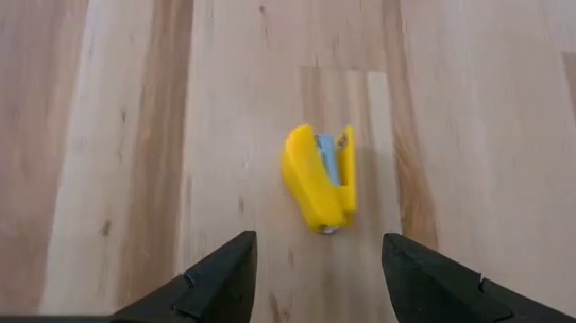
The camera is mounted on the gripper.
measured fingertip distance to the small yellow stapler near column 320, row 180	3.0 cm.
